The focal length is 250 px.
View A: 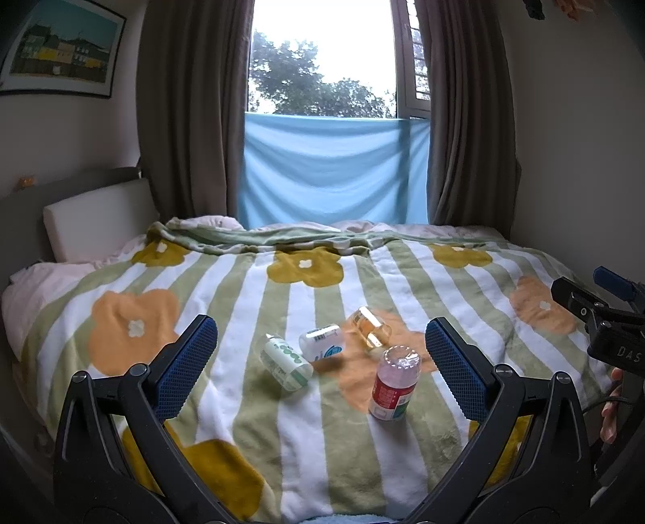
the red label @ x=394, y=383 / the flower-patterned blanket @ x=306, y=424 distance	17.0 centimetres
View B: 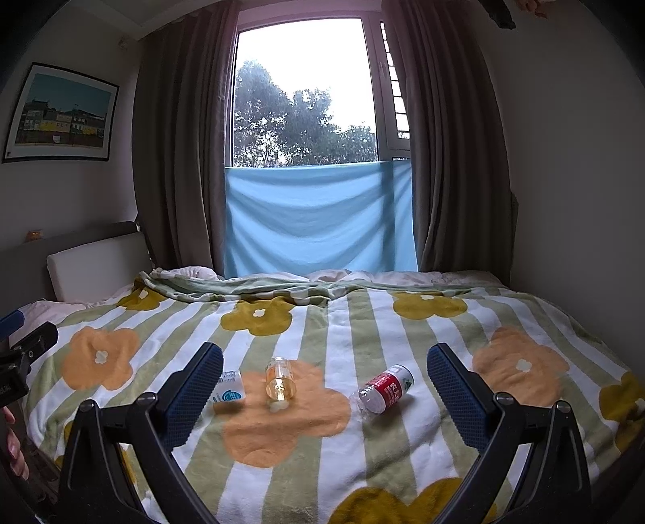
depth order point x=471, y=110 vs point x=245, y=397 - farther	point x=471, y=110
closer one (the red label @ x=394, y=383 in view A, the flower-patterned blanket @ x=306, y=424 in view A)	the red label
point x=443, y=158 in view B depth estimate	85.0 centimetres
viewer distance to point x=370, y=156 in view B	107.5 centimetres
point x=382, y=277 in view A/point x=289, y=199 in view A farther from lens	point x=289, y=199 in view A
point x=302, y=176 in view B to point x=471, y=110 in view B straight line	88.1 centimetres
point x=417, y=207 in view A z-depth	119.9 centimetres
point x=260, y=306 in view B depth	81.2 centimetres
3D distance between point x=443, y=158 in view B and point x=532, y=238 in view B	57.8 centimetres
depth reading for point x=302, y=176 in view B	110.8 centimetres
